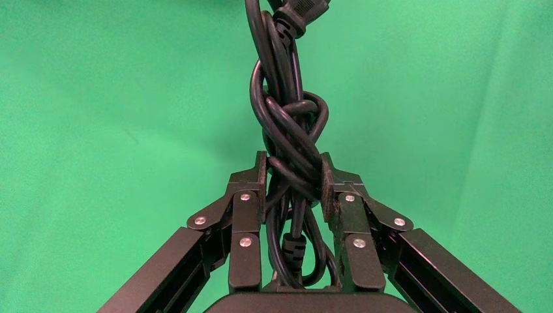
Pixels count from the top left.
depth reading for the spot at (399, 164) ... 13 inches
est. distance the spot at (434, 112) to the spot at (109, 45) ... 14 inches
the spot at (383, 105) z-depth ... 13 inches
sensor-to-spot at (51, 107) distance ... 11 inches
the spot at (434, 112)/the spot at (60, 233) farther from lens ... the spot at (434, 112)
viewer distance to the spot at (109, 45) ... 11 inches
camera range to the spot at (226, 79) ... 12 inches
